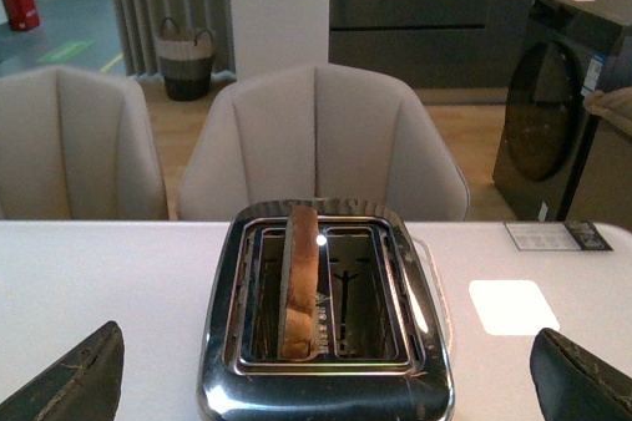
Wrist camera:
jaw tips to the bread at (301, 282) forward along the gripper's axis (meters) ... 0.177
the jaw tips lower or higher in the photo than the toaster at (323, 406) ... higher
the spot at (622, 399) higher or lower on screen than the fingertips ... lower
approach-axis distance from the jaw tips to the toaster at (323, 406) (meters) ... 0.111
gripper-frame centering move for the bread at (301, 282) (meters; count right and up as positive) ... [0.001, -0.113]
